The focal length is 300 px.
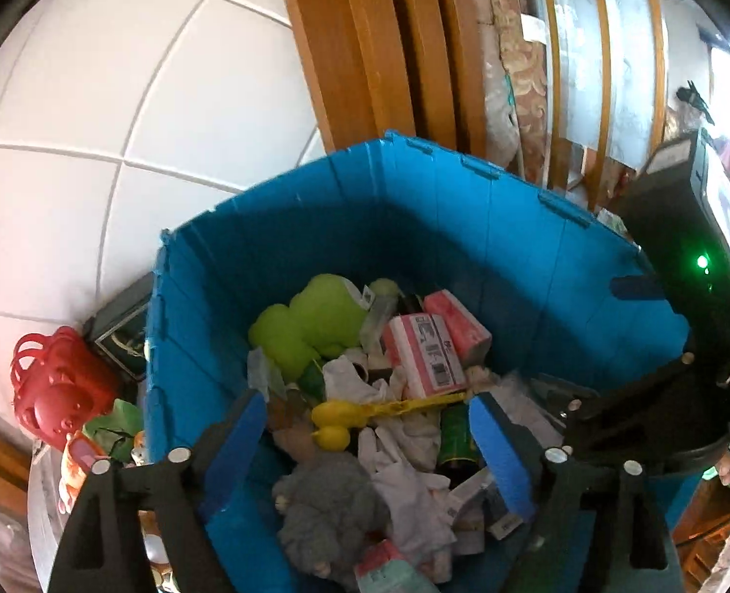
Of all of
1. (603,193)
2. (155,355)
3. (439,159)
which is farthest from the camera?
(603,193)

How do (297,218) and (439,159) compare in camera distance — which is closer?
(439,159)

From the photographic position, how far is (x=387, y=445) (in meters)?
0.292

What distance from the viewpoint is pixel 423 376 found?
1.158ft

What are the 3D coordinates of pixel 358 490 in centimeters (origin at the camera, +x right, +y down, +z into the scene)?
(-0.6, 16.2, 21.6)

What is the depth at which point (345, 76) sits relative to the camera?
514mm

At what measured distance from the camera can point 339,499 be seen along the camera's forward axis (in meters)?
0.201

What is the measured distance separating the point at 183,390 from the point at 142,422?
1.486ft

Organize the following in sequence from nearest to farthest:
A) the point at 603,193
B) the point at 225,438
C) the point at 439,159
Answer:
the point at 225,438 → the point at 439,159 → the point at 603,193

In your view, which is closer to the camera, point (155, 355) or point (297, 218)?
point (155, 355)

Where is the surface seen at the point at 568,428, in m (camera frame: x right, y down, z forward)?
(0.094, 0.059, 0.105)

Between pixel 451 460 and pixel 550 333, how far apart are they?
18.9 centimetres

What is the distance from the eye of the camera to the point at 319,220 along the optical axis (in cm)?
48.6

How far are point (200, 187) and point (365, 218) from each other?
386 mm

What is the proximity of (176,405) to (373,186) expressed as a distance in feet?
1.456

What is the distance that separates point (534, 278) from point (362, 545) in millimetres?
318

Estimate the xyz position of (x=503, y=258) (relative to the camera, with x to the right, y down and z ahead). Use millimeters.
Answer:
(166, -48, 335)

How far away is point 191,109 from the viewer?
18.27 inches

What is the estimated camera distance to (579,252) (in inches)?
9.07

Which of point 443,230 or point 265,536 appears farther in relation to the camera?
point 443,230

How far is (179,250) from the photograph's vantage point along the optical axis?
1.195ft

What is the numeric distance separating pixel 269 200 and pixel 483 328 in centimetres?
36.9

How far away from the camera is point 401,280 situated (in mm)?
582
